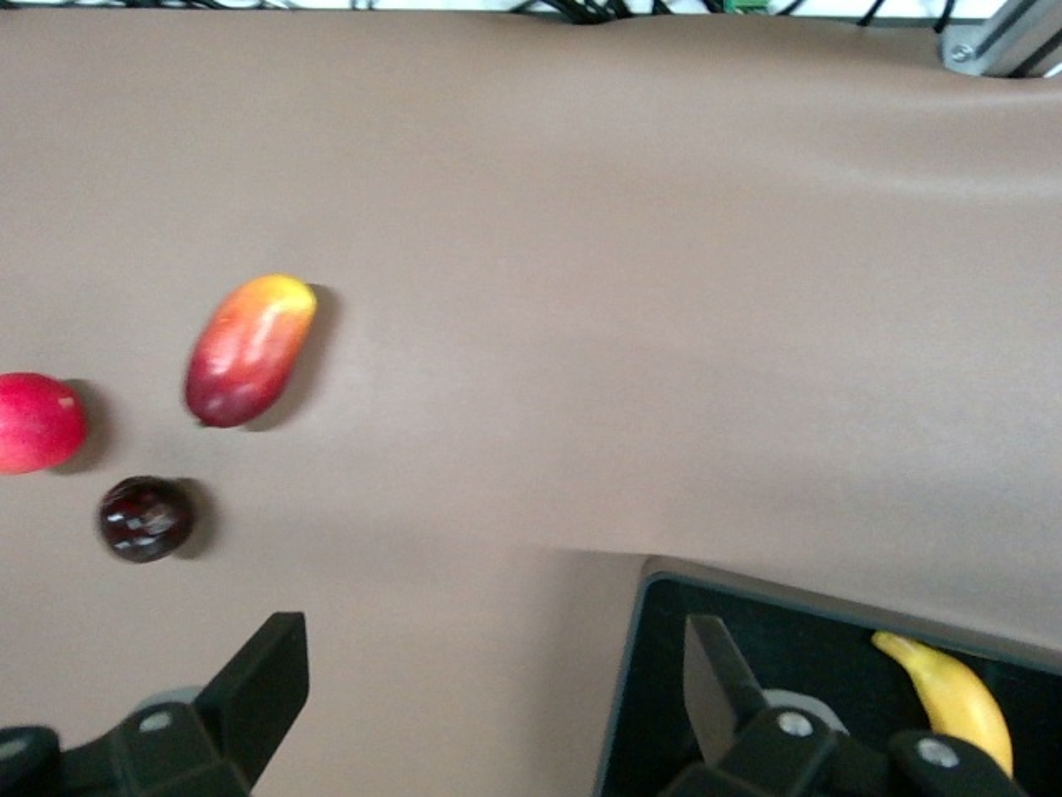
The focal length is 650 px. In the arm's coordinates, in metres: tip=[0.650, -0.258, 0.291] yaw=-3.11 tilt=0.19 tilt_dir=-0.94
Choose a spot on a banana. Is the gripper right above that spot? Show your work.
Banana: at (959, 706)
Spot straight below the gripper: (569, 522)
Gap right in the image ≈ 0.236 m
Gap up in the image ≈ -0.108 m
Image right, in the arm's axes = (cos(yaw), sin(yaw)) = (cos(-3.11), sin(-3.11)) = (-1.000, -0.032)
Image up, in the arm's axes = (-sin(yaw), cos(yaw)) = (0.032, -1.000)
Move = gap right × image right + gap up × image up = 0.236 × (-1.000, -0.032) + (-0.108) × (0.032, -1.000) = (-0.239, 0.100) m
New position = tip + move = (0.650, -0.258) + (-0.239, 0.100) = (0.411, -0.158) m
Length of the move = √((-0.239)² + 0.100²) = 0.259 m
Lined up (within 0.02 m)? 0.259 ≥ 0.02, so no
